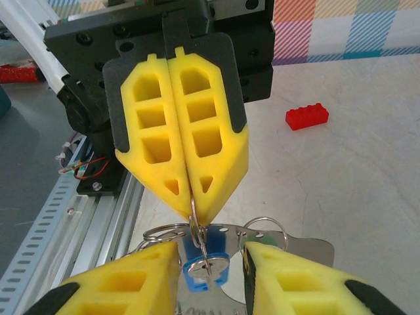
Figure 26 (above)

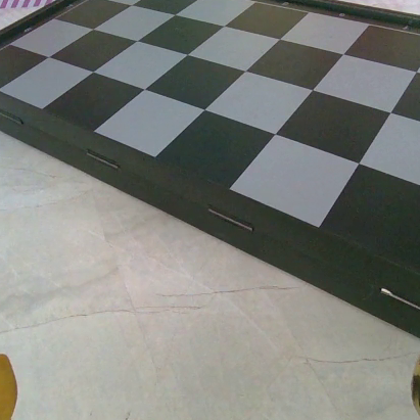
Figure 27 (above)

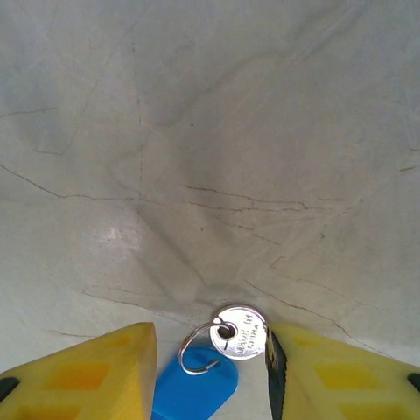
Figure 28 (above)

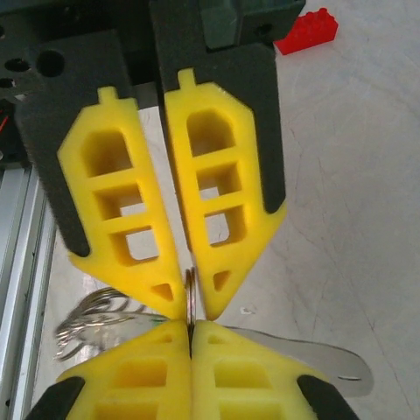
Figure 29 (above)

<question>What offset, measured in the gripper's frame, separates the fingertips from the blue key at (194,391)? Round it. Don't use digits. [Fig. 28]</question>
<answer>left zero centimetres / down three centimetres / forward one centimetre</answer>
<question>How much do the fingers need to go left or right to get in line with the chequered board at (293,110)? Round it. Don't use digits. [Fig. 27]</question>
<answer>right four centimetres</answer>
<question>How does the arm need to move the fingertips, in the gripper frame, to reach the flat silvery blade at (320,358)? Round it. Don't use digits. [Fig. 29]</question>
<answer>right nine centimetres / down thirteen centimetres / forward ten centimetres</answer>
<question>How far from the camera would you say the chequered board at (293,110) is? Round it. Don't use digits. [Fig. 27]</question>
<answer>twenty centimetres</answer>
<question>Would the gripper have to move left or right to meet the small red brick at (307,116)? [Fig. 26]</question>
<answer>right</answer>
